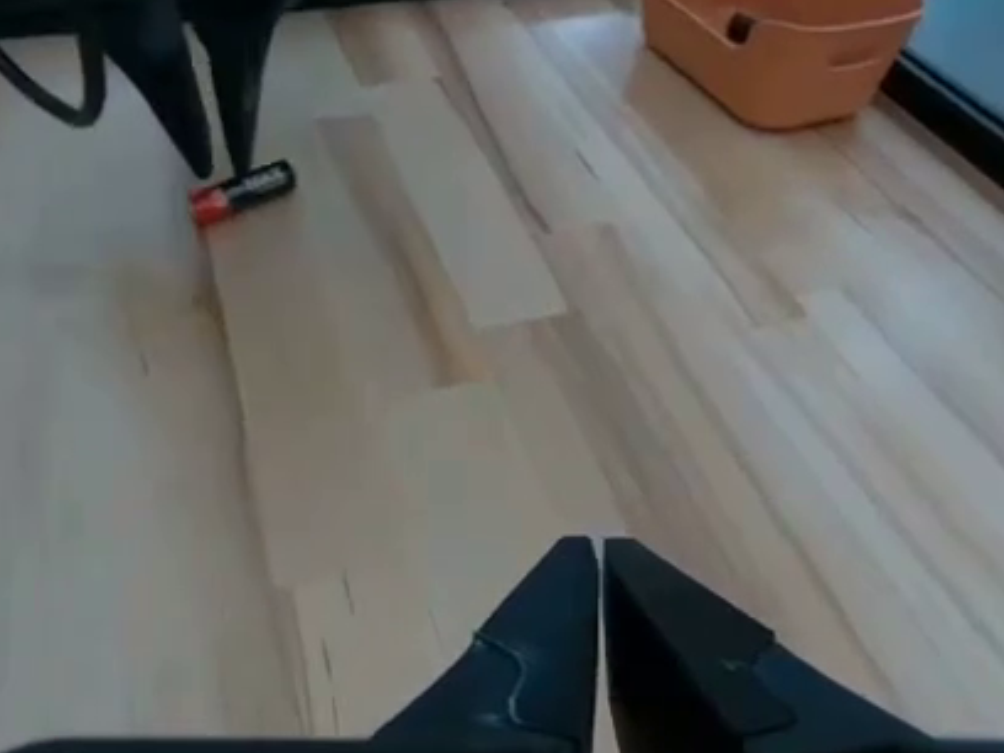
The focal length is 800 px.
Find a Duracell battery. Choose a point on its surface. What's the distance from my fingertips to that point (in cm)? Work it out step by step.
Where the fingertips would meet: pixel (592, 572), depth ≈ 10.9 cm
Duracell battery: pixel (269, 180), depth ≈ 35.9 cm
Forward = object depth − fingertip depth = 35.9 − 10.9 = 25.0 cm
Right of the fingertips ≈ -12.1 cm
Down from the fingertips ≈ -13.3 cm
Straight-line distance = √(forward² + right² + down²) = √(25.0² + (-12.1)² + (-13.3)²) = 30.8 cm
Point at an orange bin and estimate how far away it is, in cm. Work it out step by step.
Pixel: (788, 50)
Opposite edges: (665, 59), (894, 59)
Apparent size = 894 − 665 = 229 px
True size ≈ 12.2 cm
Distance = focal length × true size / apparent size = 800 × 12.2 / 229 = 42.6 cm
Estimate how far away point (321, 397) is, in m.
0.29
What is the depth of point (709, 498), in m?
0.27
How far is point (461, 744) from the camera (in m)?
0.04
